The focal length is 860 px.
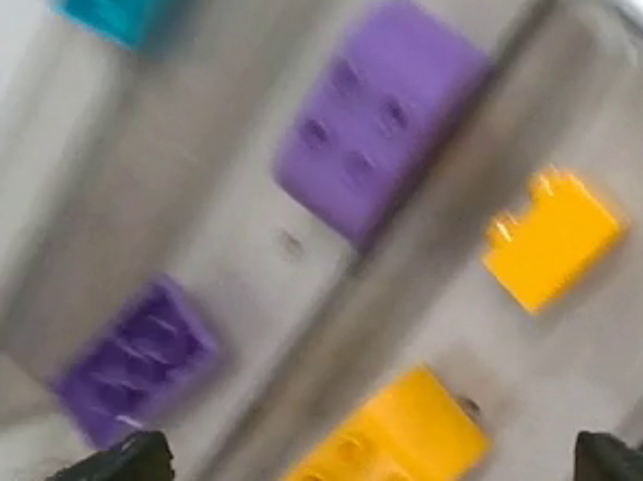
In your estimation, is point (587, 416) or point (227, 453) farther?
point (227, 453)

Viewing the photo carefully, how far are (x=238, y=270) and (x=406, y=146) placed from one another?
0.312 ft

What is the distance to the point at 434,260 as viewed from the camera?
0.852 feet

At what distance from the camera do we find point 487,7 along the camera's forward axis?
24.9cm

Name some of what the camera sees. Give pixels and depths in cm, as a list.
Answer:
- purple bricks (375,118): 21.8 cm

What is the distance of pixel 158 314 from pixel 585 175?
0.14m

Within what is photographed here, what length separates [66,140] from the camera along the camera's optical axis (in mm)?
319

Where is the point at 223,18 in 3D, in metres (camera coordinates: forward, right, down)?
(0.287, -0.030, -0.070)

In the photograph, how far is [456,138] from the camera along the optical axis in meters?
0.25

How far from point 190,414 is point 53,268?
0.08 meters

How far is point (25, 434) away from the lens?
303 millimetres

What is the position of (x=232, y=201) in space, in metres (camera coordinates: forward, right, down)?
(0.290, -0.029, -0.012)

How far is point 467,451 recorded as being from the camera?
231mm

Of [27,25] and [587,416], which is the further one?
[27,25]

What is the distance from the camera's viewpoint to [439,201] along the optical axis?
25.8 cm

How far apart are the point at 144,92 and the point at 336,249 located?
0.285 feet

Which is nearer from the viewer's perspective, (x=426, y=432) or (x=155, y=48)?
(x=426, y=432)

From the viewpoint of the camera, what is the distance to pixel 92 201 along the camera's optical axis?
1.033ft
